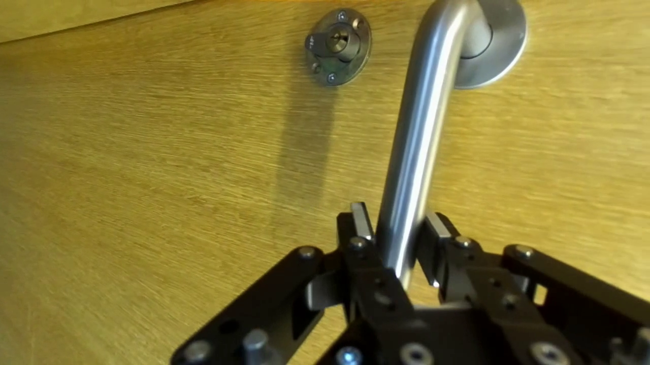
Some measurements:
Input: Planning a pinch grasp on the lock at (339, 38): how wide is it?
Output: 4.8 cm
